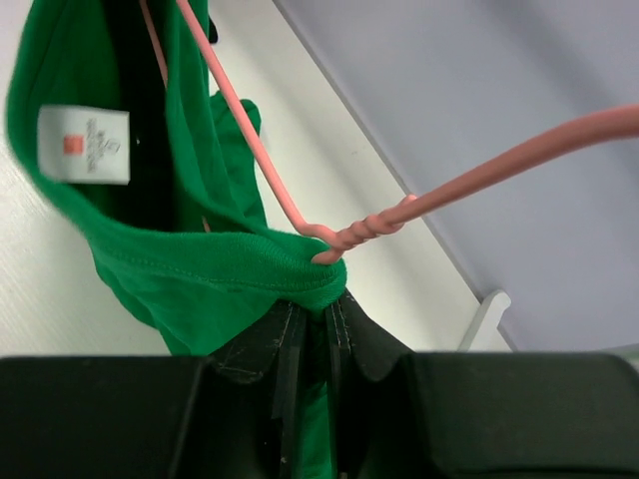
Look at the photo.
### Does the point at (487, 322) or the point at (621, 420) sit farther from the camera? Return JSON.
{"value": "point at (487, 322)"}

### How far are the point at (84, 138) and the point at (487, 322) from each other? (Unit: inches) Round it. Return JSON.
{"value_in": 23}

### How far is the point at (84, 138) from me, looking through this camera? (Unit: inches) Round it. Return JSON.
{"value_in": 6}

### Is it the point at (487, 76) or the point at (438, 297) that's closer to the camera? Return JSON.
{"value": "point at (487, 76)"}

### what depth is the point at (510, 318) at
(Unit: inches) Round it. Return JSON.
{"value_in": 25}

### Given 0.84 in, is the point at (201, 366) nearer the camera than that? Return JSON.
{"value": false}

